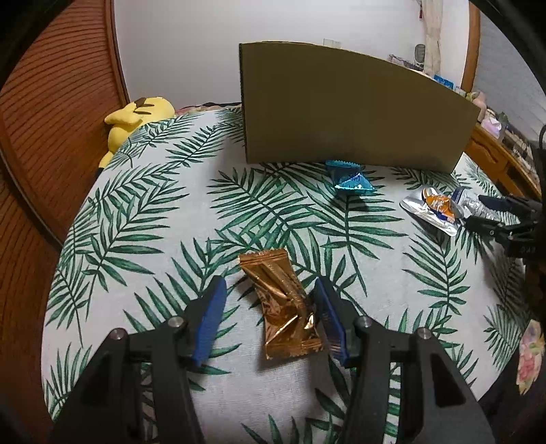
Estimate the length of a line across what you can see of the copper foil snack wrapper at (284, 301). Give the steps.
Physical size ≈ 2.7 cm
Endpoints: (261, 308), (307, 295)
Apparent size = √((307 − 261)² + (308 − 295)²) = 48 px
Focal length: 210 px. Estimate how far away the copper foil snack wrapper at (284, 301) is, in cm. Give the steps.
Distance from the camera = focal length × physical size ÷ apparent size = 210 × 2.7 ÷ 48 = 11.8 cm
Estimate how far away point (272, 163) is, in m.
0.213
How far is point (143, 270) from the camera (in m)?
0.131
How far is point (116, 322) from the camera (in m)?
0.103
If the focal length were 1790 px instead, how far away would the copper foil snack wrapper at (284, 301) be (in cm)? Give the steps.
Distance from the camera = focal length × physical size ÷ apparent size = 1790 × 2.7 ÷ 48 = 100.7 cm
